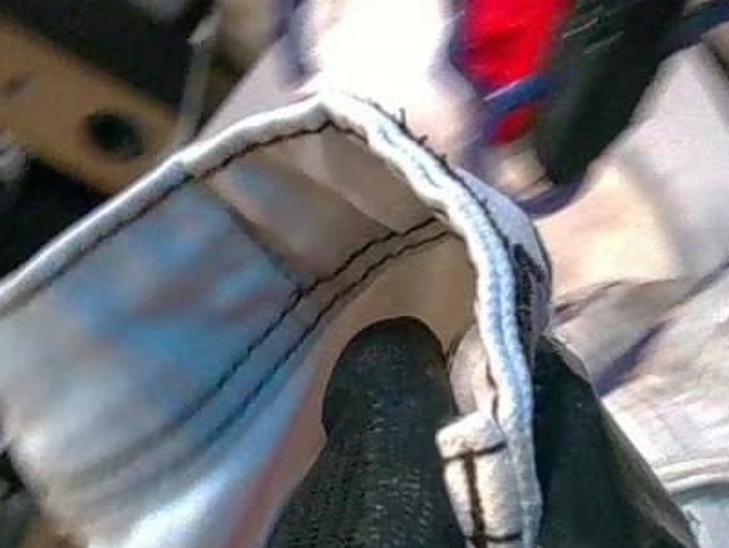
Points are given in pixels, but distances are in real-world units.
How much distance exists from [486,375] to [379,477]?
13mm

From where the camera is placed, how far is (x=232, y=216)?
0.092m

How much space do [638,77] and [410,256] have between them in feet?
0.423

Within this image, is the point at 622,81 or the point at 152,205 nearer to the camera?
the point at 152,205

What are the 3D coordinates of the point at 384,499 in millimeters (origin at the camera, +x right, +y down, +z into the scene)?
(2, 18, 58)

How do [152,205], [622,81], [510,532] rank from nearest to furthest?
1. [510,532]
2. [152,205]
3. [622,81]

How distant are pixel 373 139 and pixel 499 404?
0.098 feet

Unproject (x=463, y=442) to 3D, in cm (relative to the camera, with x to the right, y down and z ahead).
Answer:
(0.8, 1.4, 5.9)

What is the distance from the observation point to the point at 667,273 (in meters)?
0.313

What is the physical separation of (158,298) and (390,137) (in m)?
0.036

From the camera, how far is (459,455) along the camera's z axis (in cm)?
5.9

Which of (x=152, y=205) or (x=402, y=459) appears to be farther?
(x=152, y=205)

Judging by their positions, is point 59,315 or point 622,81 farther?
point 622,81

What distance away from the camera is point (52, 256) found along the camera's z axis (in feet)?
0.291

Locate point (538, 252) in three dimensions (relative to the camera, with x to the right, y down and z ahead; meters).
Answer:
(0.017, -0.002, 0.073)

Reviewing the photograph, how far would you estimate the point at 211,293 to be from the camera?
0.094m

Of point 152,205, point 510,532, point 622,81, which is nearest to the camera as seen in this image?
point 510,532

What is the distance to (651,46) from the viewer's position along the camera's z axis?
190 mm

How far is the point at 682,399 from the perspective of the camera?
0.226 m

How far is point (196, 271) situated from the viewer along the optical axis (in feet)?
0.305

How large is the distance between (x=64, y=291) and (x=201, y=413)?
2.2cm

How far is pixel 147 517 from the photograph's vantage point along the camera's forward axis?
0.304 feet
